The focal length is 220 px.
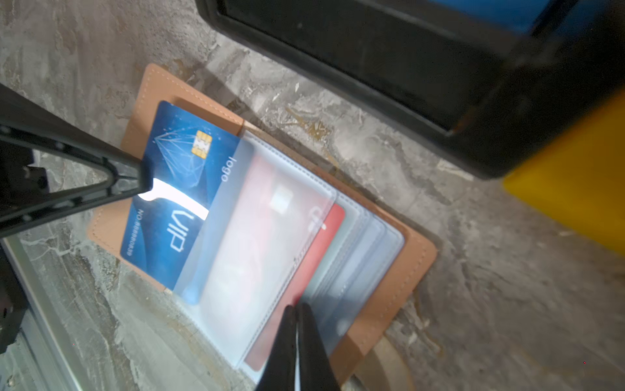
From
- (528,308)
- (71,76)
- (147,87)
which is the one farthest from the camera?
(71,76)

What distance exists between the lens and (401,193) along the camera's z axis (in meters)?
0.090

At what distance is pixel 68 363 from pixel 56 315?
0.040 meters

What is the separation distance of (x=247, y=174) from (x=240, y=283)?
0.048 metres

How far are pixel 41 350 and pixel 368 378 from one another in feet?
0.985

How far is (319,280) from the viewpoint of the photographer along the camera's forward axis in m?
0.091

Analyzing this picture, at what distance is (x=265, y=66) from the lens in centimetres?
11.4

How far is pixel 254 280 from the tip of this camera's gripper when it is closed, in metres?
0.024

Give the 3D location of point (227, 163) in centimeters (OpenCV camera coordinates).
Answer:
(-3.3, -1.3, 10.2)

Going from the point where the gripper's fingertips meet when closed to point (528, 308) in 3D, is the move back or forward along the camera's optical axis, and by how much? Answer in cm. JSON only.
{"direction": "back", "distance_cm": 2.0}

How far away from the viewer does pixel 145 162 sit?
11.2 cm

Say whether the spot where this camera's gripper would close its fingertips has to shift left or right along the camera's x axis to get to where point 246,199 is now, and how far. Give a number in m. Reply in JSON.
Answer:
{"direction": "left", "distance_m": 0.023}

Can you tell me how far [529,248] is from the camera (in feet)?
0.245

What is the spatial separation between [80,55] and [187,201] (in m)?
0.185

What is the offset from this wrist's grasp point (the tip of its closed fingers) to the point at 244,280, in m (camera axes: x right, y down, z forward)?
(-0.024, -0.012, 0.008)

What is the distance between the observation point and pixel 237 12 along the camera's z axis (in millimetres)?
81

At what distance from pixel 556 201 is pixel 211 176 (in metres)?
0.114

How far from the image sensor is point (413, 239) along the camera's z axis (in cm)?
8.3

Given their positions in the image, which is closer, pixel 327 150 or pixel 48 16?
pixel 327 150

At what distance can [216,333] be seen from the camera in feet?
0.359

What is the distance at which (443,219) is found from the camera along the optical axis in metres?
0.084

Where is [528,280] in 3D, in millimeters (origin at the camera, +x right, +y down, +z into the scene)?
(79, 28, 75)

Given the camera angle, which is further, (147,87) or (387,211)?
(147,87)

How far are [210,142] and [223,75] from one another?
46 millimetres

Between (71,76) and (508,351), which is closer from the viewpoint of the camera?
(508,351)

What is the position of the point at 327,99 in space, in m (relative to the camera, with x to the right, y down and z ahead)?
(0.014, -0.040, 0.102)

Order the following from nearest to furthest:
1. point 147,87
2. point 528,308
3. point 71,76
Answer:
1. point 528,308
2. point 147,87
3. point 71,76
